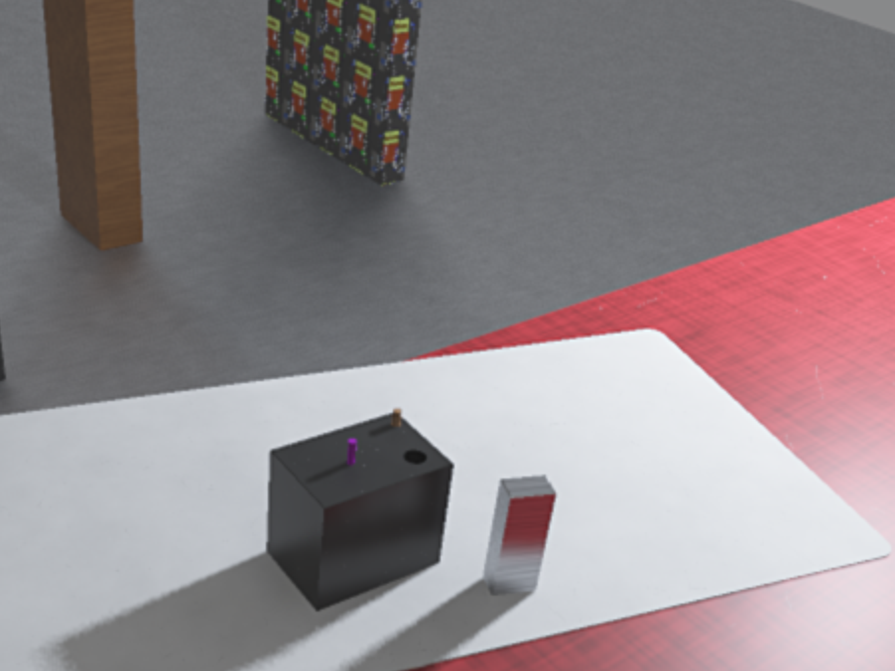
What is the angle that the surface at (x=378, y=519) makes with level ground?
90°
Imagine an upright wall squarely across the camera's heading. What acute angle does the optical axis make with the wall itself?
60°
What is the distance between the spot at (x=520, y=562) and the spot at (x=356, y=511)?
9.9 cm
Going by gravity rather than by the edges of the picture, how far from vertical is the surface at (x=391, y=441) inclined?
90°
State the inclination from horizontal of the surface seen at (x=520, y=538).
90°
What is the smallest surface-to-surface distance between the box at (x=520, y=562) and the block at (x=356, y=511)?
2.5 cm
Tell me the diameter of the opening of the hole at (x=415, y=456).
1.3 cm
